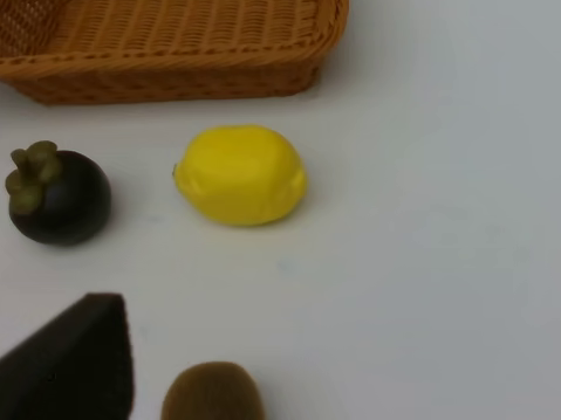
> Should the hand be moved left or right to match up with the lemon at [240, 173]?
left
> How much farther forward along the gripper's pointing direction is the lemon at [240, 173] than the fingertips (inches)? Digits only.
11.7
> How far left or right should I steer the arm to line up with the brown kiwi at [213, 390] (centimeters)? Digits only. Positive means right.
-7.2
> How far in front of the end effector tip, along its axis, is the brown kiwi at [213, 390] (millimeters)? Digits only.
176
